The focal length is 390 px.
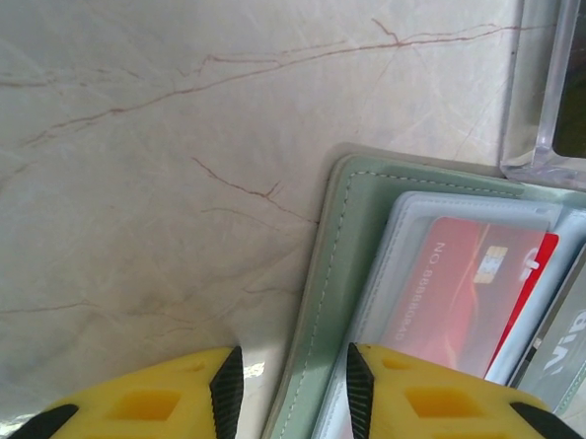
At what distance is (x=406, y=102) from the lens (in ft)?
0.269

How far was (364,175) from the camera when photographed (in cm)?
8.4

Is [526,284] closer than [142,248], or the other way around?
[142,248]

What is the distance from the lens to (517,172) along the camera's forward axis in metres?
0.102

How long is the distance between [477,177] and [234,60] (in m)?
0.068

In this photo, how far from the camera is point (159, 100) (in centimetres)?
6.2

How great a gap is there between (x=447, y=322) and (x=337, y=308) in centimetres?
3.2

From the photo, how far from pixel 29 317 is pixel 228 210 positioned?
0.039 metres

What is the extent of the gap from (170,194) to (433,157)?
2.38 inches

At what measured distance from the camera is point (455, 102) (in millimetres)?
88

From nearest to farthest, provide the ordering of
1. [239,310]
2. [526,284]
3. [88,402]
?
[88,402] < [239,310] < [526,284]

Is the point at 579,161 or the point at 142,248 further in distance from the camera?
the point at 579,161

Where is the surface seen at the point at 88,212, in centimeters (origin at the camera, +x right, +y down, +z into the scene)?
(-3.4, -0.1, 6.4)

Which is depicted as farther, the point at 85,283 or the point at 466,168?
the point at 466,168

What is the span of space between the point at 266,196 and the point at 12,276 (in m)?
0.046

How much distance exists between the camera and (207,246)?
7.6 centimetres

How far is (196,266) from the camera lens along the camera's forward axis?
0.252 feet

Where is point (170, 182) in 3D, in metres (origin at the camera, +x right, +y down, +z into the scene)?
(-0.022, -0.007, 0.068)

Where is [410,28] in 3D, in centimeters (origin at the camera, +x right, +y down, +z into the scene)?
(2.3, -3.8, 7.5)

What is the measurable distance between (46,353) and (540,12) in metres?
0.126

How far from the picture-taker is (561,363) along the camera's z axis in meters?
0.149

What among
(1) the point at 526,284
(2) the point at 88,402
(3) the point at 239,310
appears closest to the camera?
(2) the point at 88,402

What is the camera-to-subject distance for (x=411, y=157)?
8.9 cm
